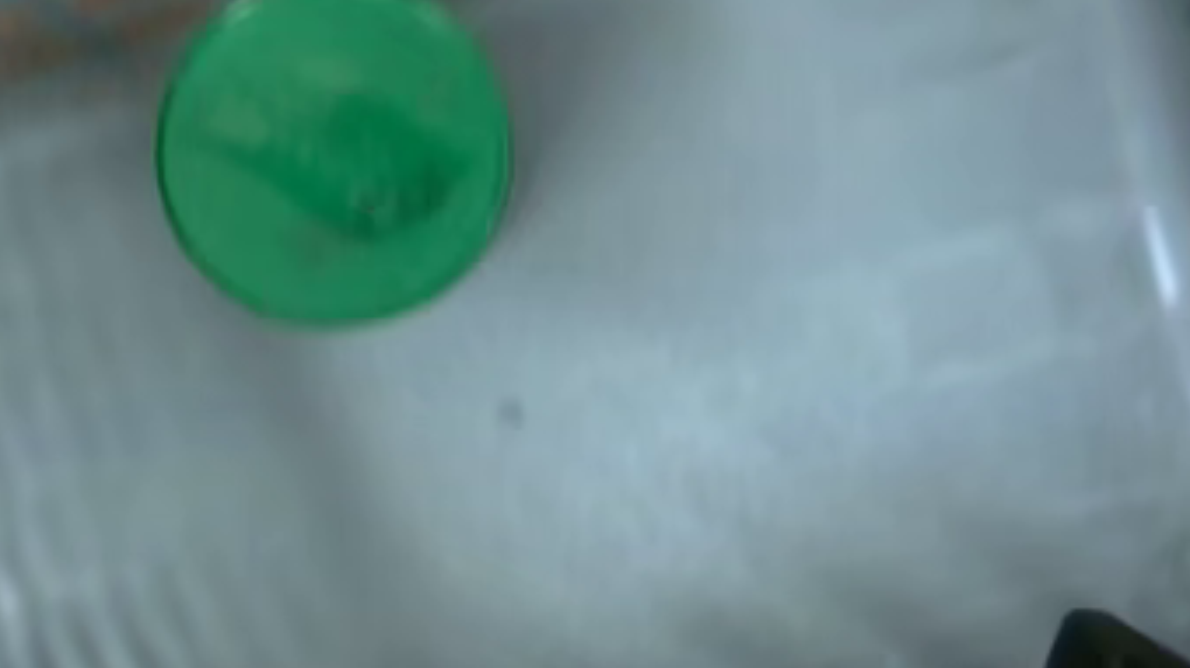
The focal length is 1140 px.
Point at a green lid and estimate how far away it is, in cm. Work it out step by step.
Location: (334, 120)
Edge pixels: (159, 145), (509, 145)
Span in the image = 509 - 159 = 350 px
Real span ≈ 6.4 cm
Distance = focal length × real span / span in the image = 1140 × 6.4 / 350 = 20.8 cm
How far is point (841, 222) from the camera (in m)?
0.28
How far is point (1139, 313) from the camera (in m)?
0.28
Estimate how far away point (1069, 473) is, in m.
0.28
